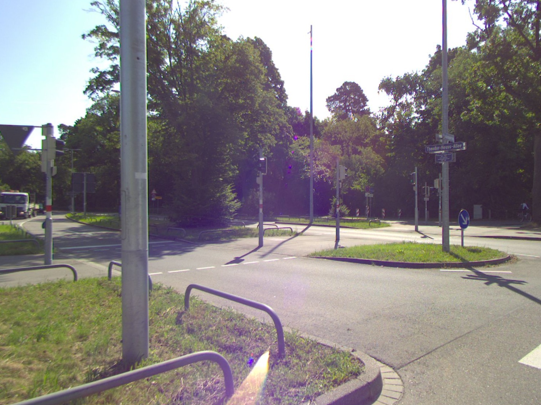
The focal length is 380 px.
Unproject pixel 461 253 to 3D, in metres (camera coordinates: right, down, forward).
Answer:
(5.12, 1.30, 10.15)

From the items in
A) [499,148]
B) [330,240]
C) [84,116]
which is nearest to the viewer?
[330,240]

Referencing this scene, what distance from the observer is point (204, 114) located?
2304cm

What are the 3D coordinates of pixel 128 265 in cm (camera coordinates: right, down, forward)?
(-359, 152, 982)

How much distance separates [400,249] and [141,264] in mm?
7037

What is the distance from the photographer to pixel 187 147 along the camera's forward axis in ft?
74.3

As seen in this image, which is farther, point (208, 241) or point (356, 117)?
point (356, 117)

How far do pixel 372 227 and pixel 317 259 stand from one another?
1348cm

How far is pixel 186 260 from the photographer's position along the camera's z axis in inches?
423

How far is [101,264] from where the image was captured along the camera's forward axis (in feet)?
32.4

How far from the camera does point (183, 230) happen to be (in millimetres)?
20154

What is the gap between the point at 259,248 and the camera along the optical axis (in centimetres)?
1324

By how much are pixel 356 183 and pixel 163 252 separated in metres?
40.2

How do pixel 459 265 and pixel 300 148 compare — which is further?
pixel 300 148

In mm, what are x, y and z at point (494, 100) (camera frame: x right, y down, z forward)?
(13630, -5998, 22790)

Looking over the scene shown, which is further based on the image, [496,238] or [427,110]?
[427,110]

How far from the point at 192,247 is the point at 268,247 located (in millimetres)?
2711

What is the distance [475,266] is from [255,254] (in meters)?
6.02

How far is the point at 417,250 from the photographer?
35.2 ft

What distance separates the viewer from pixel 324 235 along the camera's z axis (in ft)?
61.5

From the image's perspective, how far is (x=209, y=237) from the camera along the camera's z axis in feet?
54.3

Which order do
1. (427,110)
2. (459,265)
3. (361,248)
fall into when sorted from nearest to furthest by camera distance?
(459,265), (361,248), (427,110)

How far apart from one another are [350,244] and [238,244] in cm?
412
